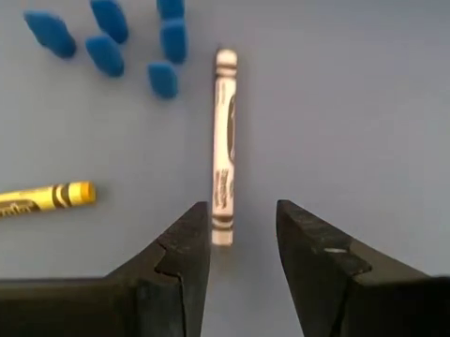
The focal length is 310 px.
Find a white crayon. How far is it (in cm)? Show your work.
Location: (224, 140)
Edges: (221, 245), (226, 49)
Apparent size = sqrt((226 - 221)^2 + (245 - 49)^2) = 196 px
Real size: about 7.8 cm
Depth = focal length * real size / apparent size = 310 * 7.8 / 196 = 12.3 cm
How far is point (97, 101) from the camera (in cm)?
12.5
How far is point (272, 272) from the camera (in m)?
0.124
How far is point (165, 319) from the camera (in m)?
0.049
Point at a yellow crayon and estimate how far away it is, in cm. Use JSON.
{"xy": [3, 205], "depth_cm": 11.4}
